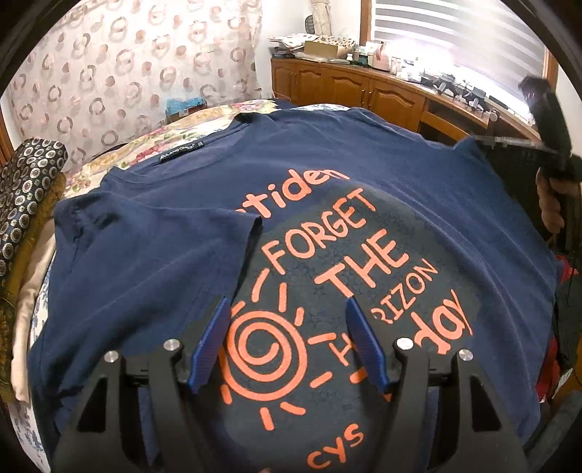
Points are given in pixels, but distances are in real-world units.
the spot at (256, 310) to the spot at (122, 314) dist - 87 mm
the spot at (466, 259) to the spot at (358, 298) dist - 99 mm
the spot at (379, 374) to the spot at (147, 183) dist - 258 mm
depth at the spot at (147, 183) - 204 mm
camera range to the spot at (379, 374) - 63 mm
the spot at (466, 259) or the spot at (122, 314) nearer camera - The spot at (122, 314)
